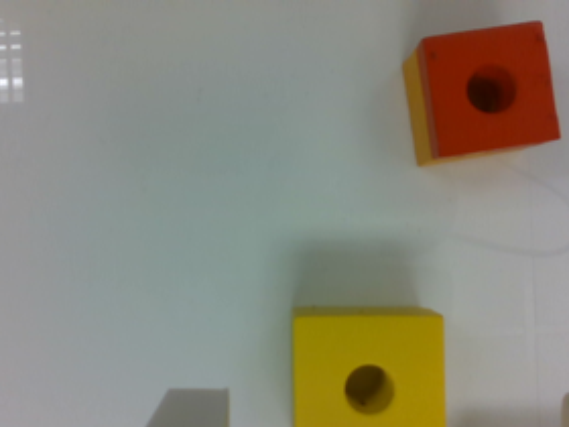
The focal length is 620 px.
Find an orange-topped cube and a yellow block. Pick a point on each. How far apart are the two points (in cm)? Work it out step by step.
Orange-topped cube: pixel (480, 92), depth ~ 22.0 cm
Yellow block: pixel (370, 381), depth ~ 22.4 cm
Offset across the image ~ 10.9 cm
Depth offset = 22.4 - 22.0 = 0.4 cm
Total distance = sqrt(offset across the image**2 + depth offset**2) = sqrt(10.9**2 + 0.4**2) = 10.9 cm
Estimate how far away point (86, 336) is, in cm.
23.6
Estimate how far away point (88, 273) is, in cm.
23.5
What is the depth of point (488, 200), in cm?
23.5
